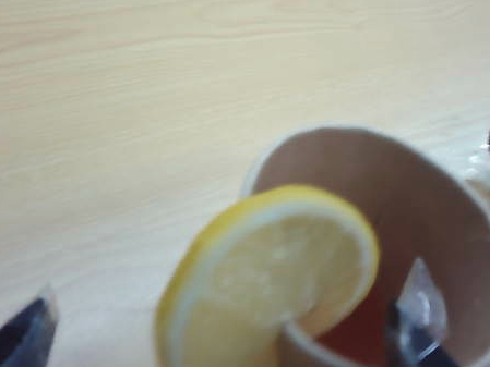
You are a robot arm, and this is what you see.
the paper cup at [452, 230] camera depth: 0.148 metres
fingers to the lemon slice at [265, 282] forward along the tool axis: 0.010 metres
